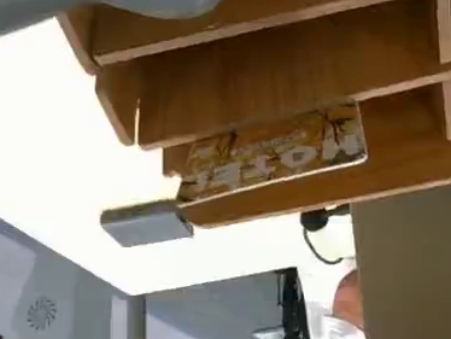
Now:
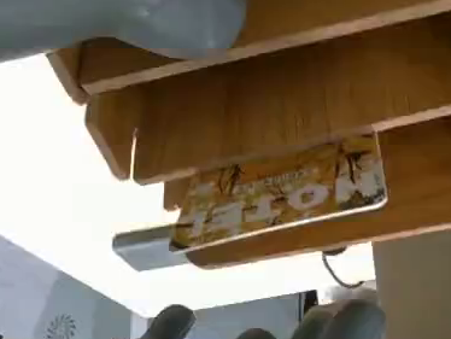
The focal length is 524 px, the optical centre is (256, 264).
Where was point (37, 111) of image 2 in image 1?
[32, 87]
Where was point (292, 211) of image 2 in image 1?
[285, 168]
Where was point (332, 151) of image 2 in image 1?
[318, 118]
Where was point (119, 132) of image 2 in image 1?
[124, 102]
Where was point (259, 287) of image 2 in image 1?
[243, 264]
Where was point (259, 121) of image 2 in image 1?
[253, 92]
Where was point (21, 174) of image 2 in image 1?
[13, 149]
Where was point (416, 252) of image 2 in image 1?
[393, 223]
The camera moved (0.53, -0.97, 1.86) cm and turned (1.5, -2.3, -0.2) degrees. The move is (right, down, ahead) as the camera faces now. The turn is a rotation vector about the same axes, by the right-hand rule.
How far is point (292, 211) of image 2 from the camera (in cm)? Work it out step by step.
Same point in image 1: (285, 168)
Lens distortion: small
Corrected for the turn = (285, 168) rotated by (-1.5, 2.3, 0.2) degrees = (306, 182)
Shift in y = 182 - 211 = -29 px
Pixels from centre = 182 - 264 = -82 px
Depth = (focal length * move down - pixels from centre * move ahead) / shift = (524 * (-0.97) - (-82) * 1.86) / (-29) = (-508.28 - (-152.52)) / (-29) = -355.76 / (-29) = 12.3 cm
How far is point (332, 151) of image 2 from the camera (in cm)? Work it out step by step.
Same point in image 1: (318, 118)
Lens distortion: small
Corrected for the turn = (318, 118) rotated by (-1.5, 2.3, 0.2) degrees = (339, 132)
Shift in y = 132 - 151 = -19 px
Pixels from centre = 132 - 264 = -132 px
Depth = (focal length * move down - pixels from centre * move ahead) / shift = (524 * (-0.97) - (-132) * 1.86) / (-19) = (-508.28 - (-245.52)) / (-19) = -262.76 / (-19) = 13.8 cm
